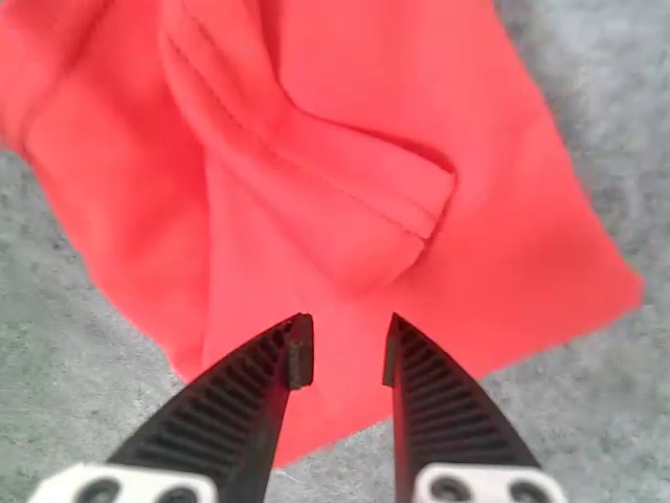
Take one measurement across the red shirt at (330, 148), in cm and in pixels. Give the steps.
Real span ≈ 16.4 cm
Opposite edges: (91, 277), (514, 50)
Span in pixels = √((514 - 91)² + (277 - 50)²) = 480 px
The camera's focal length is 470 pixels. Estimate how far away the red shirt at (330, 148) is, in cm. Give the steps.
Distance from the camera = focal length × real span / span in pixels = 470 × 16.4 / 480 = 16.1 cm
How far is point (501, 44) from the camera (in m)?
0.136
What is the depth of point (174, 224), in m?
0.167
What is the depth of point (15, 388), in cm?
20.4
